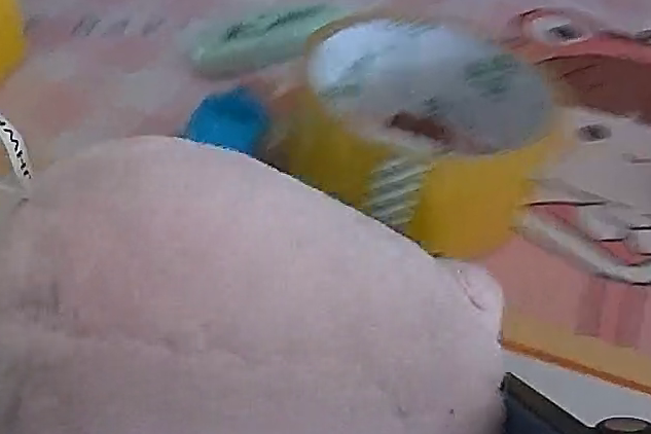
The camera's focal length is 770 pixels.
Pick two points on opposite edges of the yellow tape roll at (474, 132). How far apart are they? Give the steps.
Real span ≈ 8.0 cm
Opposite edges: (306, 59), (531, 186)
Span in pixels = sqrt((531 - 306)^2 + (186 - 59)^2) = 258 px
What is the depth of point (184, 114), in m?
0.313
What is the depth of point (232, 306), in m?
0.098
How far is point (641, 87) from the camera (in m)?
0.307
